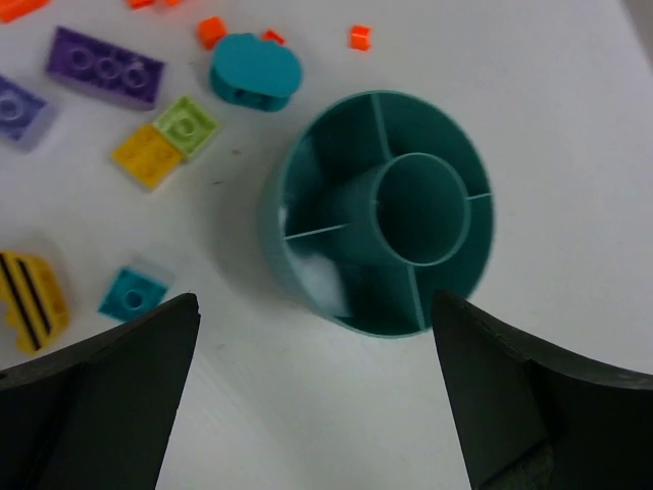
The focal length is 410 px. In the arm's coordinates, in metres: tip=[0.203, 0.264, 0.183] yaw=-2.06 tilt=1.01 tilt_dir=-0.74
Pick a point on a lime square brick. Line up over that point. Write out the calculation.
Lime square brick: at (187, 127)
Spot straight below the gripper: (241, 291)
Offset right in the image ≈ -0.042 m
Offset up in the image ≈ 0.111 m
Image right, in the arm's axes = (cos(yaw), sin(yaw)) = (cos(-2.06), sin(-2.06)) = (-0.470, -0.883)
Image up, in the arm's axes = (-sin(yaw), cos(yaw)) = (0.883, -0.470)
Move = offset right * image right + offset up * image up = -0.042 * (-0.470, -0.883) + 0.111 * (0.883, -0.470) = (0.118, -0.015) m
Target = tip + move = (0.203, 0.264) + (0.118, -0.015) = (0.321, 0.249) m
Distance to move = sqrt(0.118^2 + (-0.015)^2) = 0.119 m
Lined up already (within 0.02 m)? 0.119 >= 0.02, so no
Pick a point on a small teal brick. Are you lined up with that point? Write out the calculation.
Small teal brick: at (135, 295)
Spot straight below the gripper: (241, 291)
Offset right in the image ≈ -0.072 m
Offset up in the image ≈ -0.002 m
Image right, in the arm's axes = (cos(yaw), sin(yaw)) = (cos(-2.06), sin(-2.06)) = (-0.470, -0.883)
Image up, in the arm's axes = (-sin(yaw), cos(yaw)) = (0.883, -0.470)
Move = offset right * image right + offset up * image up = -0.072 * (-0.470, -0.883) + (-0.002) * (0.883, -0.470) = (0.032, 0.065) m
Target = tip + move = (0.203, 0.264) + (0.032, 0.065) = (0.235, 0.329) m
Distance to move = sqrt(0.032^2 + 0.065^2) = 0.072 m
Lined up (within 0.02 m)? 0.072 >= 0.02, so no
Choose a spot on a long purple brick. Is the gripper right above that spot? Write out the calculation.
Long purple brick: at (114, 74)
Spot straight below the gripper: (241, 291)
Offset right in the image ≈ -0.087 m
Offset up in the image ≈ 0.140 m
Image right, in the arm's axes = (cos(yaw), sin(yaw)) = (cos(-2.06), sin(-2.06)) = (-0.470, -0.883)
Image up, in the arm's axes = (-sin(yaw), cos(yaw)) = (0.883, -0.470)
Move = offset right * image right + offset up * image up = -0.087 * (-0.470, -0.883) + 0.140 * (0.883, -0.470) = (0.165, 0.011) m
Target = tip + move = (0.203, 0.264) + (0.165, 0.011) = (0.368, 0.275) m
Distance to move = sqrt(0.165^2 + 0.011^2) = 0.165 m
Lined up (within 0.02 m)? 0.165 >= 0.02, so no
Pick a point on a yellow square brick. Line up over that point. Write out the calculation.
Yellow square brick: at (146, 153)
Spot straight below the gripper: (241, 291)
Offset right in the image ≈ -0.066 m
Offset up in the image ≈ 0.090 m
Image right, in the arm's axes = (cos(yaw), sin(yaw)) = (cos(-2.06), sin(-2.06)) = (-0.470, -0.883)
Image up, in the arm's axes = (-sin(yaw), cos(yaw)) = (0.883, -0.470)
Move = offset right * image right + offset up * image up = -0.066 * (-0.470, -0.883) + 0.090 * (0.883, -0.470) = (0.110, 0.016) m
Target = tip + move = (0.203, 0.264) + (0.110, 0.016) = (0.313, 0.280) m
Distance to move = sqrt(0.110^2 + 0.016^2) = 0.111 m
Lined up already (within 0.02 m)? 0.111 >= 0.02, so no
